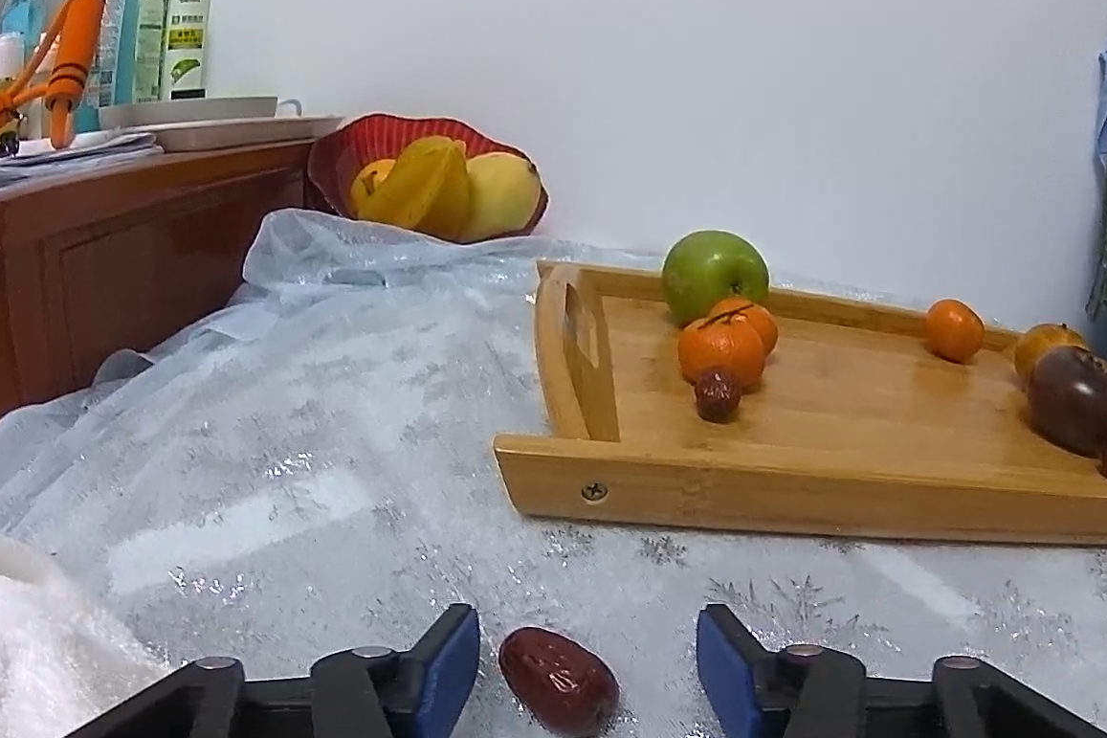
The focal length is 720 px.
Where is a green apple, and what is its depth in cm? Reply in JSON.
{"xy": [710, 267], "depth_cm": 36.9}
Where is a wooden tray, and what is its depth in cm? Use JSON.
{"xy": [864, 436], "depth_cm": 30.0}
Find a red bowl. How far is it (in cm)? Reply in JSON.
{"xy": [369, 138], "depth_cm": 61.3}
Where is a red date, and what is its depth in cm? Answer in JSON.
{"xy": [556, 678], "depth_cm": 15.8}
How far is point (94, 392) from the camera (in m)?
0.305
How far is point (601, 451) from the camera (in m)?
0.220
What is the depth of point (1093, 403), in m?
0.296
